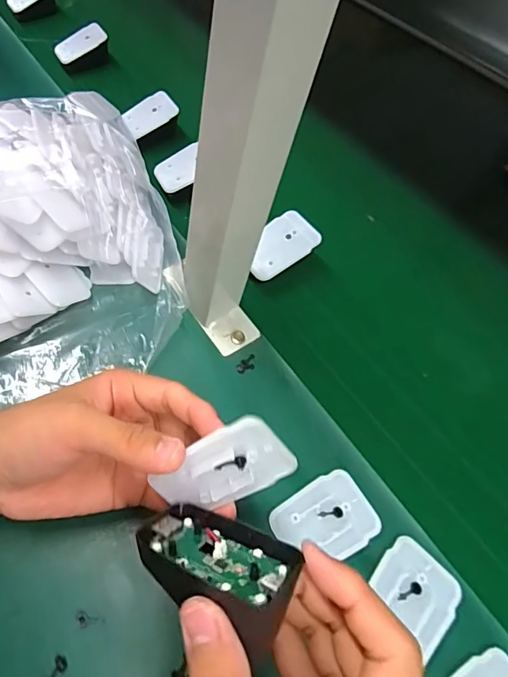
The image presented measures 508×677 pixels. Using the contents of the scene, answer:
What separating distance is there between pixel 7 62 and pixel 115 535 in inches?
22.94

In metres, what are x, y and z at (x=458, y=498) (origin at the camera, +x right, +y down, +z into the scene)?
(0.134, 0.103, 0.405)

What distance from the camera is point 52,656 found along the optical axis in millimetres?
295

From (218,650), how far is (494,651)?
0.221 meters

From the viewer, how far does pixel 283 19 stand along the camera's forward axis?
0.561ft

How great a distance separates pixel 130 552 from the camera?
32.2cm

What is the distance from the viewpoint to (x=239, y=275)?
14.52 inches

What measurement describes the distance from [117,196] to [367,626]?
335mm

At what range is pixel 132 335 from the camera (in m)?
0.382

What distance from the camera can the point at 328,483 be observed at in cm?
36.8

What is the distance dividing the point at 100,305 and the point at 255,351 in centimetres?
13.8

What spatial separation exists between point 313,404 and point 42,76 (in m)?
0.546

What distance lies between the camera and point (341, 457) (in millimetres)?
376

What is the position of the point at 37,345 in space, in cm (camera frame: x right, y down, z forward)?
(-18.3, 0.3, 35.7)

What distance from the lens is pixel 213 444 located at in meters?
0.237

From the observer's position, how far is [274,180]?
268mm

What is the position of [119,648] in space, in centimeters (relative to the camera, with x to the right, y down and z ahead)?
(-8.9, 17.9, 30.5)
